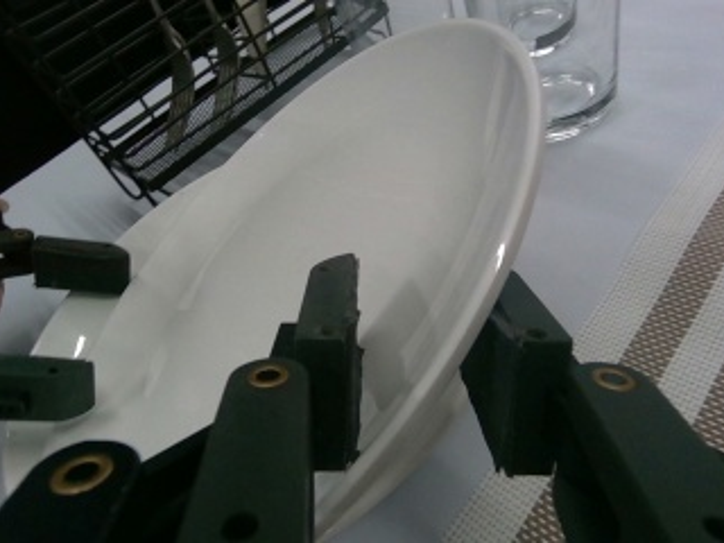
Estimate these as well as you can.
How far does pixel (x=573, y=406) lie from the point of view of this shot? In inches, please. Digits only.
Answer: 2.7
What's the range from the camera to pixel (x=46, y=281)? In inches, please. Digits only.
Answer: 8.7
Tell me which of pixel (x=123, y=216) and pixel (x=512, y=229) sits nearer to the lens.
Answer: pixel (x=512, y=229)
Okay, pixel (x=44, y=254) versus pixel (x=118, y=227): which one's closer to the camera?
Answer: pixel (x=44, y=254)
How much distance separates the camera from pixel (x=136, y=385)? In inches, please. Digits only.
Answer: 7.8
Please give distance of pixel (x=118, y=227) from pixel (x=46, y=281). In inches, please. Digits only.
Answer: 3.9
